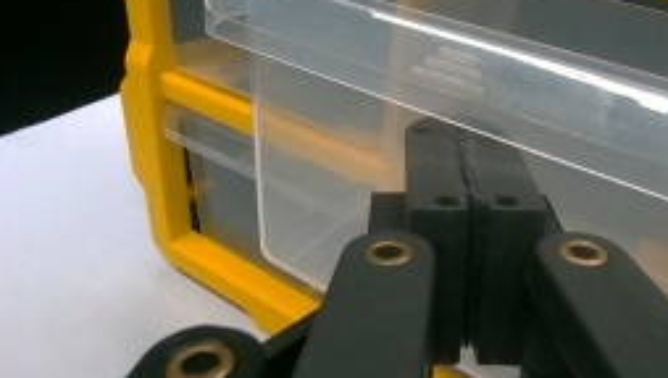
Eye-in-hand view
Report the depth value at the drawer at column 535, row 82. 0.084 m
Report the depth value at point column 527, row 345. 0.081 m
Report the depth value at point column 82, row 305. 0.316 m
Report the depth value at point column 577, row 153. 0.085 m
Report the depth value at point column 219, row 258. 0.312 m
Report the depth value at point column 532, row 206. 0.080 m
